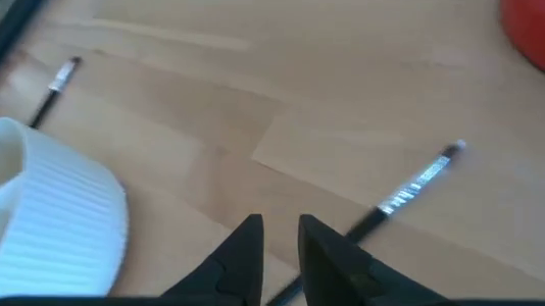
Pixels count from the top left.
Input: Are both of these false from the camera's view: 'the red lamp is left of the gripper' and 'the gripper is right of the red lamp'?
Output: yes
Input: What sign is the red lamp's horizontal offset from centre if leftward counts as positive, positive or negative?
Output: negative
